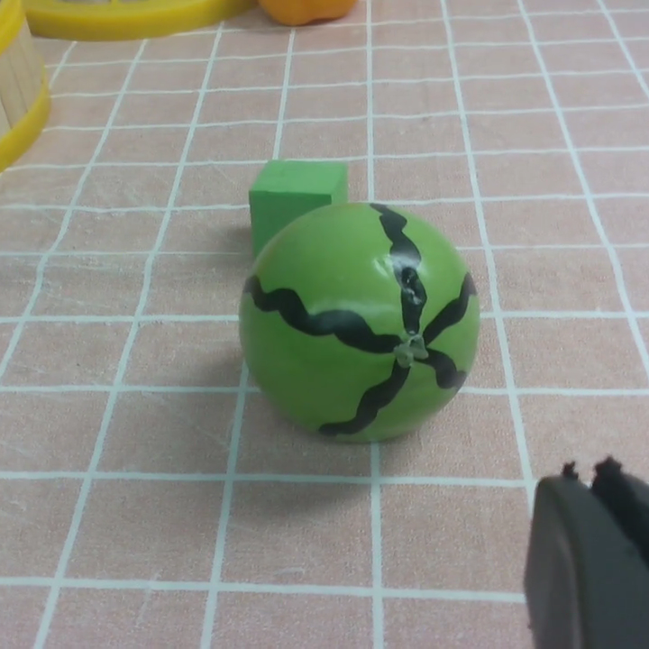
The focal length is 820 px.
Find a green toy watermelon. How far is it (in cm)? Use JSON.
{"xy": [359, 314], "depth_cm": 23.2}
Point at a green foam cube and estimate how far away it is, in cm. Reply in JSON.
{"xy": [299, 186], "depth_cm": 32.9}
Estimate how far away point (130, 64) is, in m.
0.52
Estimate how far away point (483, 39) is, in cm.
48.7
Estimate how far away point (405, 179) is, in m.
0.39
